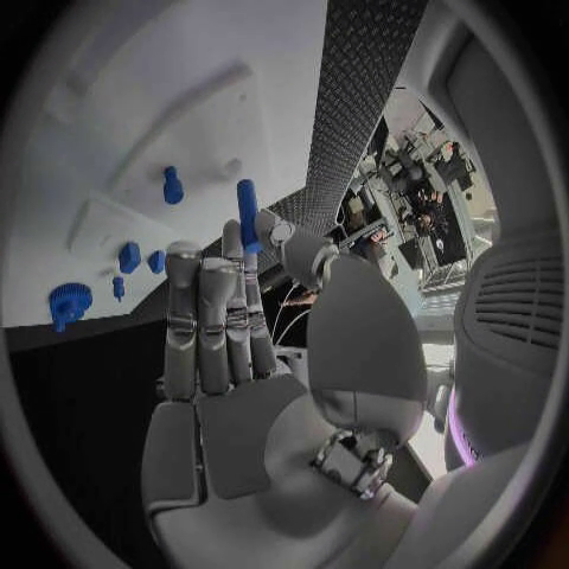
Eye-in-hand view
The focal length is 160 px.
Of the two, pixel [208, 244] and pixel [203, 181], which one is farther back?
(1) pixel [203, 181]
(2) pixel [208, 244]
2
What distance separates the raised white block at [178, 125] from the camera?
(1) 6.3 centimeters
(2) 3.6 centimeters
1
I'd like the distance from the camera to pixel [382, 184].
(1) 216.3 centimeters
(2) 466.4 centimeters
(3) 46.5 centimeters
(4) 100.3 centimeters
1
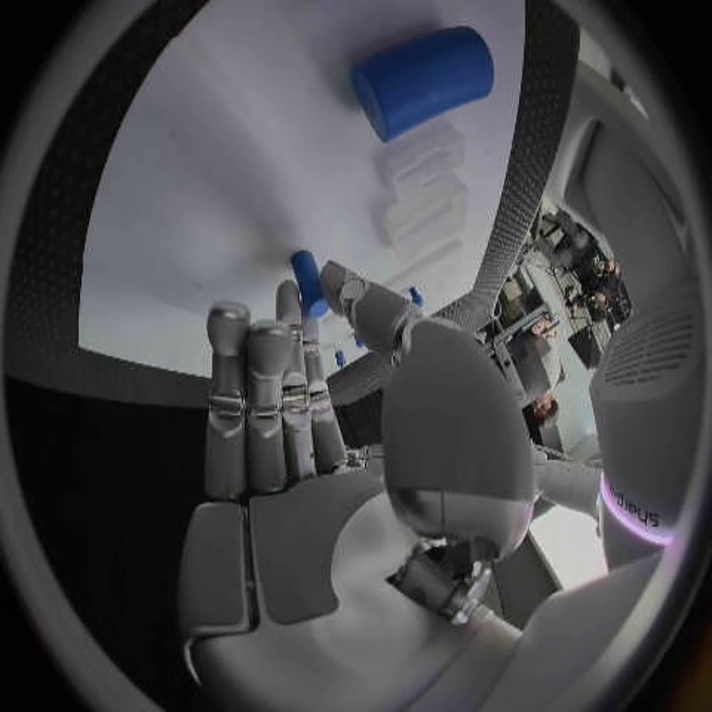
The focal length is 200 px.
Of the two, the small upright blue peg at [307, 281] and pixel [516, 289], which one is farther back?
(1) pixel [516, 289]
(2) the small upright blue peg at [307, 281]
1
What distance separates pixel [255, 245] from the camera?
(1) 7.7 centimeters
(2) 11.8 centimeters
2
I'd like the distance from the camera to pixel [212, 249].
(1) 10.4 centimeters
(2) 18.7 centimeters
(3) 5.7 centimeters
1
